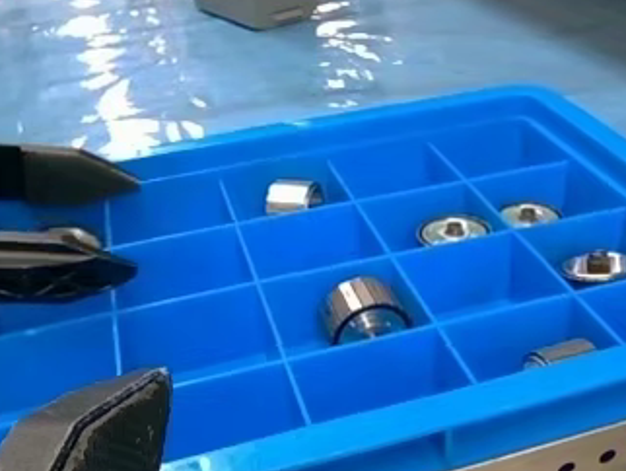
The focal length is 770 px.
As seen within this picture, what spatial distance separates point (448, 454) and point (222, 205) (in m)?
0.20

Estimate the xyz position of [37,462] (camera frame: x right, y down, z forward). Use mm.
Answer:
(-26, 21, 71)

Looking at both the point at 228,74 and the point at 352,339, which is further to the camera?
the point at 228,74

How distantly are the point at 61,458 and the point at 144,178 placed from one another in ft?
1.01

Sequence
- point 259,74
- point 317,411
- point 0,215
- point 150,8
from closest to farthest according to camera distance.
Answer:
point 317,411
point 0,215
point 259,74
point 150,8

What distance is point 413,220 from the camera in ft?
1.17

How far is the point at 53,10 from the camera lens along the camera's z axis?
889 millimetres

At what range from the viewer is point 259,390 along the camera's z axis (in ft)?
0.84

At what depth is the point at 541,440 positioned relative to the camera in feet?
0.73

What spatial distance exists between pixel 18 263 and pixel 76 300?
0.114ft

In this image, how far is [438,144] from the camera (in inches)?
15.80

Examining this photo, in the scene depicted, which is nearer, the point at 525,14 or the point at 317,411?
the point at 317,411

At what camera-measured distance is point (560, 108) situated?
15.31 inches

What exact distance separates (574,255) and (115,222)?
0.21 metres

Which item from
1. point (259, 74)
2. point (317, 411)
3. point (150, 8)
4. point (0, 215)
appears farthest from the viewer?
point (150, 8)

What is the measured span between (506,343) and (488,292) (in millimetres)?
51

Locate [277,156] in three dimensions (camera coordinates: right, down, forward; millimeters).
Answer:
(-16, -37, 382)

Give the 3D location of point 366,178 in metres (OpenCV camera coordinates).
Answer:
(0.028, -0.028, 0.395)

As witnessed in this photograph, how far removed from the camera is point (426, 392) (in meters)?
0.28

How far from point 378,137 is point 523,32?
0.35m

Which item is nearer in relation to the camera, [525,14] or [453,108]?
[453,108]

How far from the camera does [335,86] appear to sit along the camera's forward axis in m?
0.60

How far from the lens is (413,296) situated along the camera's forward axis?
11.44 inches
